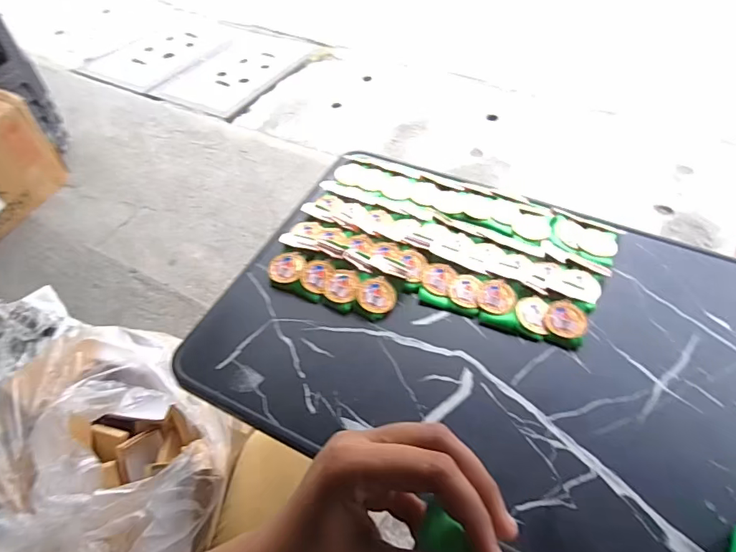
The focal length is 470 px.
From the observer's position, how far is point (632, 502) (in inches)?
14.78

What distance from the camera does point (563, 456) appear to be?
0.395 metres

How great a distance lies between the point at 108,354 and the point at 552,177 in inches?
68.63

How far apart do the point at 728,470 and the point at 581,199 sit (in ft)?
5.116

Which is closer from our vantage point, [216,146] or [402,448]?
[402,448]

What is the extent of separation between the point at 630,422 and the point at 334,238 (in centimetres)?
32.5

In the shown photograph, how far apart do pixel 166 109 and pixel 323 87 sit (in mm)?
732

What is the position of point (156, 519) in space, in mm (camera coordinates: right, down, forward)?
(-189, 217, 409)

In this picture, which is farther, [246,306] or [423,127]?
[423,127]

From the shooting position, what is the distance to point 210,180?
1.634 m

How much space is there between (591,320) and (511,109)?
183.2cm

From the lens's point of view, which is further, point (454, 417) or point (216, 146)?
point (216, 146)

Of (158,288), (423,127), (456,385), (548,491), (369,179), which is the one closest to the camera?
(548,491)

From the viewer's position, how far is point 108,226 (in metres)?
1.490

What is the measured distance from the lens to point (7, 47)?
138.5 cm

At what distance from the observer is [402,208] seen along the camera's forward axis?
56.9 cm

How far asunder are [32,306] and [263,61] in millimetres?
1800

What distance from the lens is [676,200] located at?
1780 mm

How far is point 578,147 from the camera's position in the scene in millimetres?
1967

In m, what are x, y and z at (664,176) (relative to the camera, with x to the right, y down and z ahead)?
(1.096, -0.371, 1.848)

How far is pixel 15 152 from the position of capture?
1.051 meters

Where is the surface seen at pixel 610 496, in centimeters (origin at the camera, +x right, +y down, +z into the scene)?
(18.4, 16.9, 37.7)

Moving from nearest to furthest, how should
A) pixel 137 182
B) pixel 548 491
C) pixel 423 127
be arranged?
pixel 548 491 → pixel 137 182 → pixel 423 127
